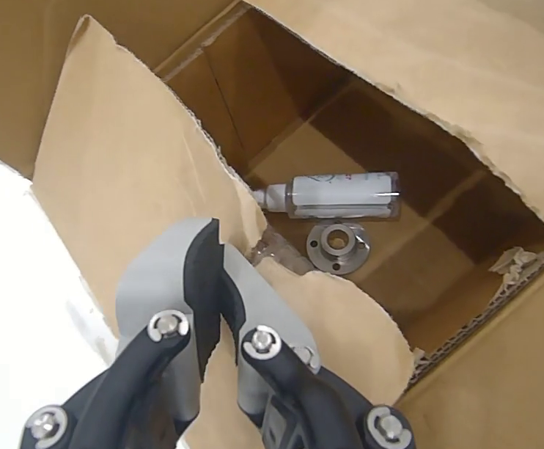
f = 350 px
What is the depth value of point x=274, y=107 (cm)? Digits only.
35
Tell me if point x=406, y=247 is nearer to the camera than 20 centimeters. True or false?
False
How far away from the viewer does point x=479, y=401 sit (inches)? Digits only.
5
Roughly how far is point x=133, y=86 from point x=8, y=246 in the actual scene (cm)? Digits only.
36
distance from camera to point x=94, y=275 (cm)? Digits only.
19
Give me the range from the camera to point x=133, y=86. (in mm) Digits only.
175
